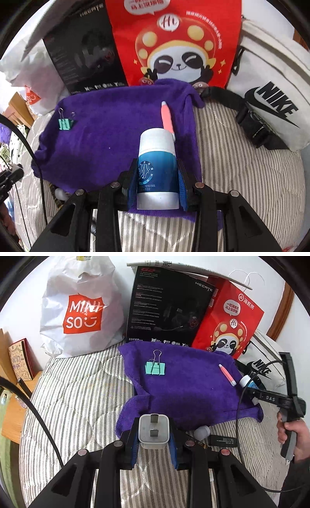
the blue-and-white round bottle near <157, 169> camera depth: 0.093 m
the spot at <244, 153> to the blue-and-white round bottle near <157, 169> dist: 0.168 m
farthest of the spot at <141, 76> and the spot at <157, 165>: The spot at <141, 76>
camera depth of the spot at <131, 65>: 0.211 m
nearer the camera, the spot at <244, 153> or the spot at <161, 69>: The spot at <244, 153>
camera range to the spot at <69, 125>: 0.220 m
